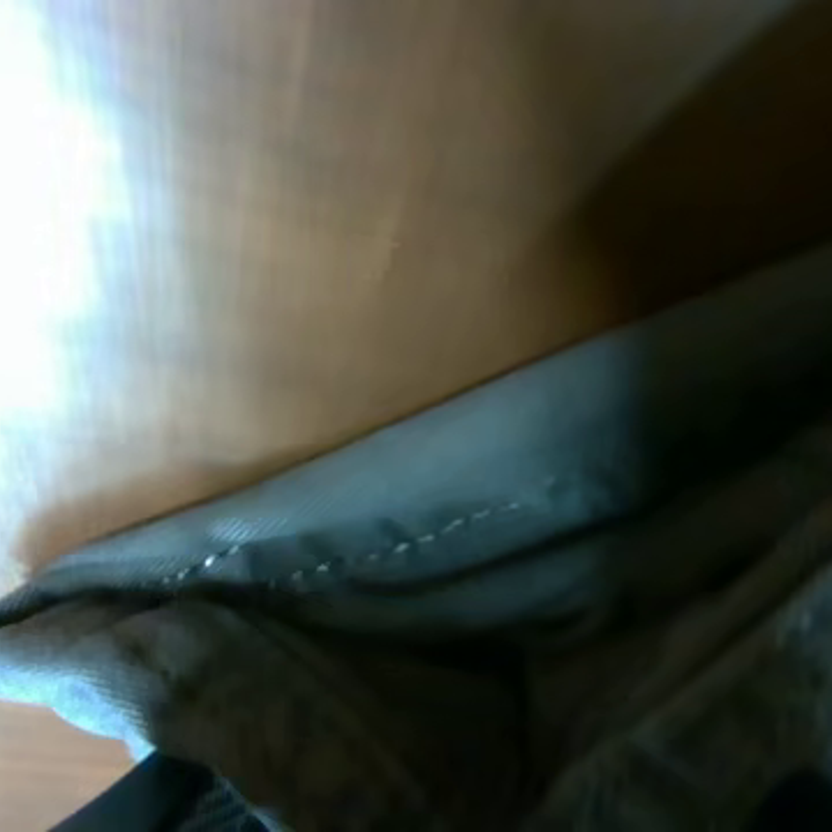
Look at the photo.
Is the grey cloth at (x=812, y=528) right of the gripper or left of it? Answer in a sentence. To line up with the grey cloth at (x=812, y=528), the gripper must shift right.
